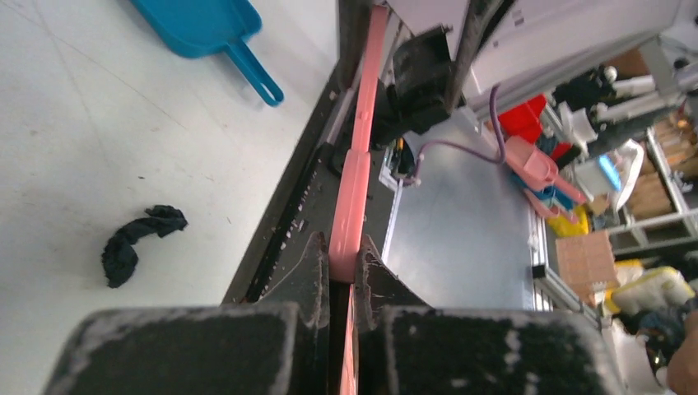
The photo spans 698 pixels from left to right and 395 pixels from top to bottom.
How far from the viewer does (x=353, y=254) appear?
0.373ft

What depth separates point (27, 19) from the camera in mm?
253

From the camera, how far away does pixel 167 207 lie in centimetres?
26.6

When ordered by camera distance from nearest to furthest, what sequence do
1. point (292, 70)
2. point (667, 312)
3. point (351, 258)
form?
point (351, 258), point (292, 70), point (667, 312)

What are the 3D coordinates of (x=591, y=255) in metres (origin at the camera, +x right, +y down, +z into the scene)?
(1.494, 0.352, 2.177)

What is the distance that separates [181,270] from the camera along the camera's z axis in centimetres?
26.8

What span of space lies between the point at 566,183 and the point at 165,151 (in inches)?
31.36

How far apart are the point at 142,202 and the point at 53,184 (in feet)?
0.175

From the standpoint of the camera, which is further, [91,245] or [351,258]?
[91,245]

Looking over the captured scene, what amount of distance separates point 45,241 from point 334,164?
0.262 m

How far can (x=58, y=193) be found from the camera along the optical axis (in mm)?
232

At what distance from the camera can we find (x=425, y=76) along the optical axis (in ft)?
1.176

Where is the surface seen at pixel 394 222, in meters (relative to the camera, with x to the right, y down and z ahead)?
(0.056, 0.030, 0.453)

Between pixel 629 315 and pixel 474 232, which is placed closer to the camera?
pixel 474 232

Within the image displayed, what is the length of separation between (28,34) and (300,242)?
10.17 inches

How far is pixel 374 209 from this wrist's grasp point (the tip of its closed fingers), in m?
0.285

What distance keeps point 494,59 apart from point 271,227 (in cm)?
26.6

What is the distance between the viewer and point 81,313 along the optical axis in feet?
0.720

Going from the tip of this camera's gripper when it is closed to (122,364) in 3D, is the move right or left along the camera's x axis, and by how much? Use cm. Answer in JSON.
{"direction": "left", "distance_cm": 1.9}

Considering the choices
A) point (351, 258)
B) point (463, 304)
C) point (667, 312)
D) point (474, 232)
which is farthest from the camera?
point (667, 312)

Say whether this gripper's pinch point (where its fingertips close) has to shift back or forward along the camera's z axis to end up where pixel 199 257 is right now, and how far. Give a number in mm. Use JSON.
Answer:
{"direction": "forward", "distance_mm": 130}

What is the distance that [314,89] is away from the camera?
43.9 cm

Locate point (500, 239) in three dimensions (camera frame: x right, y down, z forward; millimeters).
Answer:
(275, 74, 647)

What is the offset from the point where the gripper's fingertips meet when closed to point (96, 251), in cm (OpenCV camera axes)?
(-16.9, 1.8, 8.6)

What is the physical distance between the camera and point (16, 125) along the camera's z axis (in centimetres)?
22.8

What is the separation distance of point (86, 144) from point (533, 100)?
90.9 centimetres

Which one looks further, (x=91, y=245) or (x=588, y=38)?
(x=588, y=38)
